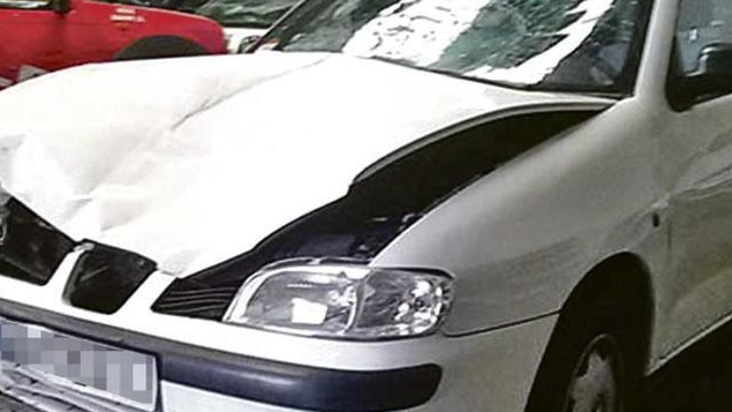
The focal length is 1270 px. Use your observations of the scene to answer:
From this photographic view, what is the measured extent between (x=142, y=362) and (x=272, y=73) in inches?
39.3

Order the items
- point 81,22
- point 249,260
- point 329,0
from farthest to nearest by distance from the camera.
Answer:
1. point 81,22
2. point 329,0
3. point 249,260

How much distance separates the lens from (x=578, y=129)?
2681 millimetres

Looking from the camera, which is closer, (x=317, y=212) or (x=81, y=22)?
(x=317, y=212)

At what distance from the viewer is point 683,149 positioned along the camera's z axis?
2955mm

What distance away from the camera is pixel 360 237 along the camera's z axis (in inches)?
90.2

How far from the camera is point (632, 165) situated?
275 centimetres

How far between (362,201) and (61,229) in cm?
62

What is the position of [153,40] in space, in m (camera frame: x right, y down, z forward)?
(-0.98, -0.76, 5.89)

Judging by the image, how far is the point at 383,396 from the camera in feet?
7.16

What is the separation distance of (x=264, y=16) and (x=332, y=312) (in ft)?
17.8

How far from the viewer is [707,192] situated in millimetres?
3054

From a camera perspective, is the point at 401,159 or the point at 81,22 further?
the point at 81,22

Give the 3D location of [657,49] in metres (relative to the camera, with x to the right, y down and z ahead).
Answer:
(0.70, -0.37, 3.01)

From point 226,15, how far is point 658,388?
4595 millimetres

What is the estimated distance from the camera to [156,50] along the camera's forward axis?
5.53m

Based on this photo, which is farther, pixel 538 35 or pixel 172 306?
pixel 538 35

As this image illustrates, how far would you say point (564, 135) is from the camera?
2639mm

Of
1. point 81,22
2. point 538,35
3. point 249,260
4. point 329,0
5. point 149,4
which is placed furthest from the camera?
point 149,4

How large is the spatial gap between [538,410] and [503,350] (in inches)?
9.2

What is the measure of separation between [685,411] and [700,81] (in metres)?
1.03

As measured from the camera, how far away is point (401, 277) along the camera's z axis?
2.24m

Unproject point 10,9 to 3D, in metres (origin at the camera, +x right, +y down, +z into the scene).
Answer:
(-1.66, -0.91, 5.98)
